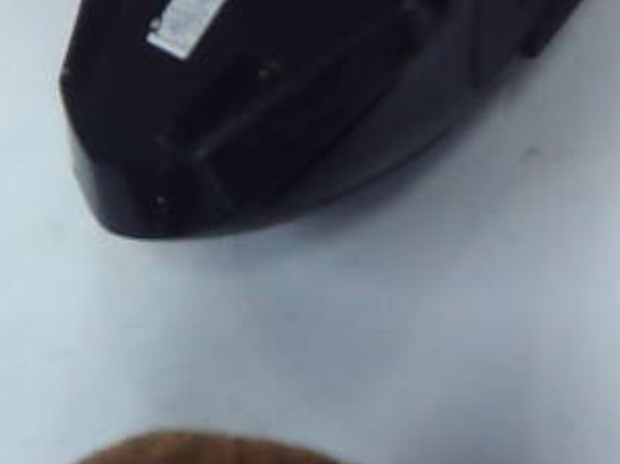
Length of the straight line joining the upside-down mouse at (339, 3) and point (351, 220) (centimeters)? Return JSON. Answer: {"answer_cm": 4.6}
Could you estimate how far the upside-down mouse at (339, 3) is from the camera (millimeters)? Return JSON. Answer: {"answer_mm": 116}
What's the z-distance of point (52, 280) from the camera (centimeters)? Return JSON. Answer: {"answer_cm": 16.5}
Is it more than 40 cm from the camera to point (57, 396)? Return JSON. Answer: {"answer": false}
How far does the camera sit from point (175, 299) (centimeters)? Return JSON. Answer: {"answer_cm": 15.8}
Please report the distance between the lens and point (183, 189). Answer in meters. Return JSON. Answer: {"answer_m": 0.120}
